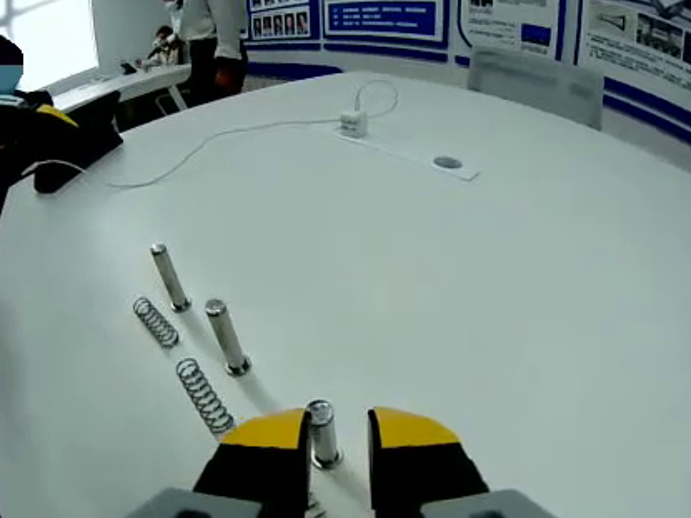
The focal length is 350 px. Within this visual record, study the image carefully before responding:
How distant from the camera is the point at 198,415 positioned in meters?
0.18

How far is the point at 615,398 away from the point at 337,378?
192 mm

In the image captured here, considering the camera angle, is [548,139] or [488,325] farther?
[548,139]

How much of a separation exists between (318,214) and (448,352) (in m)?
0.20

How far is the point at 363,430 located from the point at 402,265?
14.8 centimetres

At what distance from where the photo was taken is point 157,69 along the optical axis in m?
2.22

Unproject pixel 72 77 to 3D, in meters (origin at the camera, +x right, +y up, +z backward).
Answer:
(-3.359, 2.191, -2.895)

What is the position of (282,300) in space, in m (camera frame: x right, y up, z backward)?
(-0.047, -0.031, -0.260)

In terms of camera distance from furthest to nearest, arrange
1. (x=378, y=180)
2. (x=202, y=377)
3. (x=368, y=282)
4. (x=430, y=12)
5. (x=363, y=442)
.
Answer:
(x=430, y=12) → (x=378, y=180) → (x=368, y=282) → (x=202, y=377) → (x=363, y=442)

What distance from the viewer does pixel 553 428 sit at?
166mm

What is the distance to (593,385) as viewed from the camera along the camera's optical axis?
0.18 metres

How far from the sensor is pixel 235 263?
0.29m

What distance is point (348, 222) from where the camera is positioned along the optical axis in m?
0.34

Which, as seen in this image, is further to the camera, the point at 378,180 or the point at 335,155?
the point at 335,155

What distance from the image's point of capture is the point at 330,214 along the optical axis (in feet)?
1.17

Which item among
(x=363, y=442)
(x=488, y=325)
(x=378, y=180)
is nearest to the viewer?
(x=363, y=442)

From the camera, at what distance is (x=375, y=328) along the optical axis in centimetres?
23.8

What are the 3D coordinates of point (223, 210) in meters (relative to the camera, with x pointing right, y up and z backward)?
(-0.133, 0.052, -0.367)

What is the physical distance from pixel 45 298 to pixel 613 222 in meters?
0.65

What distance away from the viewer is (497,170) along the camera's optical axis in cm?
44.6

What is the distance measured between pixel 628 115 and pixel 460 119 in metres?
1.54

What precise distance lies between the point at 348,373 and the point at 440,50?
2.36 meters

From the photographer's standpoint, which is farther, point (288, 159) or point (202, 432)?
point (288, 159)
